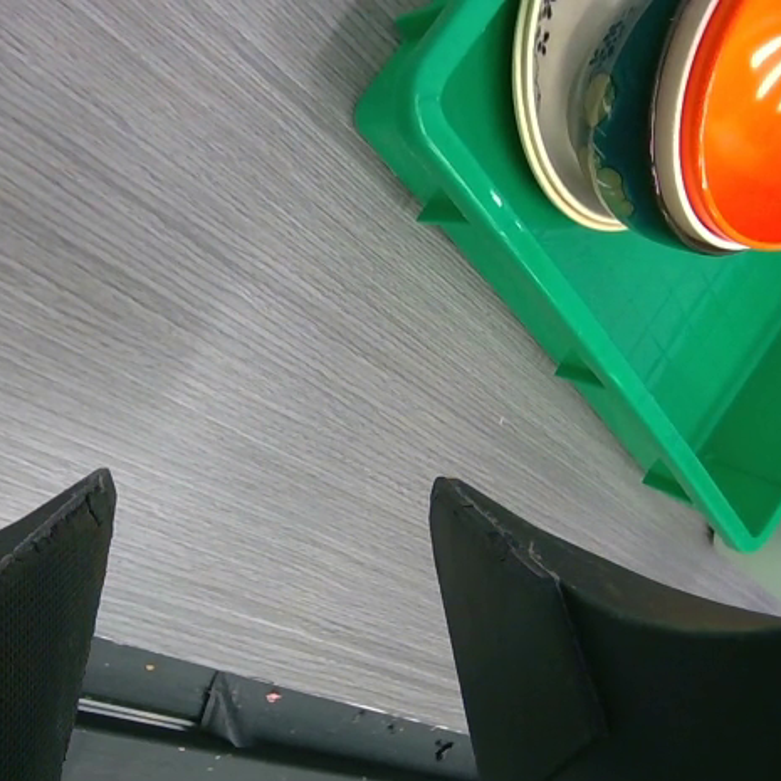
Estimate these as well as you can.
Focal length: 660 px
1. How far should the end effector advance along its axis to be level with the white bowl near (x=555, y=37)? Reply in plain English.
About 198 millimeters.
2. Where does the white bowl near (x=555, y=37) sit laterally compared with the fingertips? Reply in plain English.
Roughly 110 millimeters right for the white bowl near (x=555, y=37).
